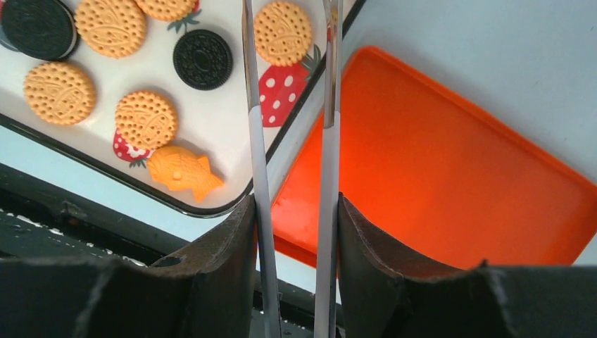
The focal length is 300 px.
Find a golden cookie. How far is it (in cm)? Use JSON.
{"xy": [58, 88], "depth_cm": 23.1}
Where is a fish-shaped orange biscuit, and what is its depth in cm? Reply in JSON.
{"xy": [179, 169], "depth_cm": 25.2}
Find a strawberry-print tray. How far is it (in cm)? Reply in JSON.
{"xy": [212, 134], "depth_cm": 26.2}
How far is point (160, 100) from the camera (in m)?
0.241
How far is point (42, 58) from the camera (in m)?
0.225
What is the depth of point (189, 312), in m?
0.042
